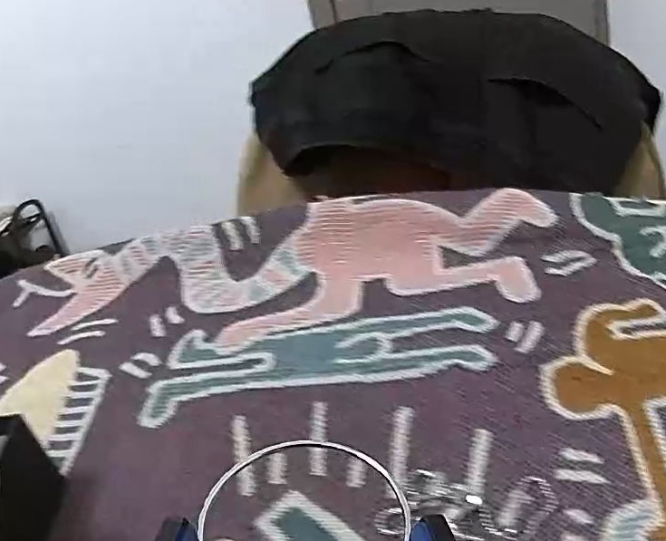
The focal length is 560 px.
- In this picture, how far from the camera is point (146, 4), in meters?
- 1.468 m
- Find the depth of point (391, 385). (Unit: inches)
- 12.6 in
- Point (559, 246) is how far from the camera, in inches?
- 16.5 in
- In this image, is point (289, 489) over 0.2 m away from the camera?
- yes
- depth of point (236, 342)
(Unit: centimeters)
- 38.1 cm
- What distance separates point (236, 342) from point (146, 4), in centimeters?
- 146.6 cm
